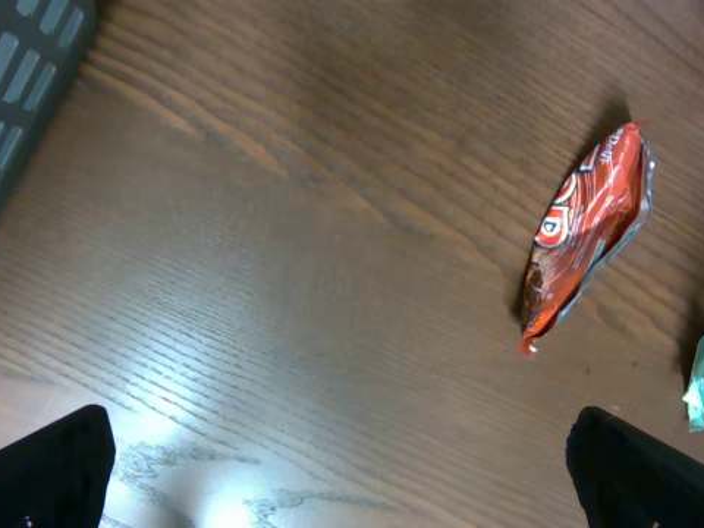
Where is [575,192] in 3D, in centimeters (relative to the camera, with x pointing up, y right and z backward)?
(4.9, 15.3, -33.0)

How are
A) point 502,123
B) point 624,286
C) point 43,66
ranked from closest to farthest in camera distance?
point 43,66 < point 502,123 < point 624,286

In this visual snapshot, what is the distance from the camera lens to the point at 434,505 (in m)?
0.345

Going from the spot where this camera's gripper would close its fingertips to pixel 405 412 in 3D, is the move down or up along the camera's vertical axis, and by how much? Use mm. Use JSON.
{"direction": "down", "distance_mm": 71}

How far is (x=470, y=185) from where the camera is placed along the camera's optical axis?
329mm

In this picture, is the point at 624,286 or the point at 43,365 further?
the point at 624,286

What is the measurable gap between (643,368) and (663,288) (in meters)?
0.062

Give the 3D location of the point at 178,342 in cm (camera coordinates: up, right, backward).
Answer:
(-5.2, -11.4, -30.9)

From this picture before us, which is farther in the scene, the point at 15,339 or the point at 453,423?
the point at 453,423

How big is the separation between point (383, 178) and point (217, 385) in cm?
17.7

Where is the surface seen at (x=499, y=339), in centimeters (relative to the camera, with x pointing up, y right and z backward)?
(-5.4, 10.4, -34.1)

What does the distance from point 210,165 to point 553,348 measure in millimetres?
271

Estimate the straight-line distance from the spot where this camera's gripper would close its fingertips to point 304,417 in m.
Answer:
0.243

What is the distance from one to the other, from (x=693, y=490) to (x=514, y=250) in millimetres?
284

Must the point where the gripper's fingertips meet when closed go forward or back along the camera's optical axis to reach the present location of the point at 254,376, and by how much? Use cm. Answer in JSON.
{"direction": "forward", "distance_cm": 22.3}

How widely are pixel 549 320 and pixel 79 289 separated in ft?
0.999

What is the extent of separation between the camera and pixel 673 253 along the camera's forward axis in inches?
14.00

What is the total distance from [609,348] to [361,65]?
269 mm

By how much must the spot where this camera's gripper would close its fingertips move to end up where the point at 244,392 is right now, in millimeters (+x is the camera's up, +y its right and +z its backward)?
(-52, -69, -223)

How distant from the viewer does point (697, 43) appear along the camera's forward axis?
34.4cm

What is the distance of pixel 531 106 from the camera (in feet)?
1.084

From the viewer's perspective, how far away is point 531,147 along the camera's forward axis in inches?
13.10

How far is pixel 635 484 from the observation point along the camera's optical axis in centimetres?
7.6

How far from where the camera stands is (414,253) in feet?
1.072

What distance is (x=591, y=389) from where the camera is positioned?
35.5 cm

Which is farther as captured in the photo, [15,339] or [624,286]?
[624,286]

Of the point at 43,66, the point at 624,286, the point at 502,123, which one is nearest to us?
the point at 43,66
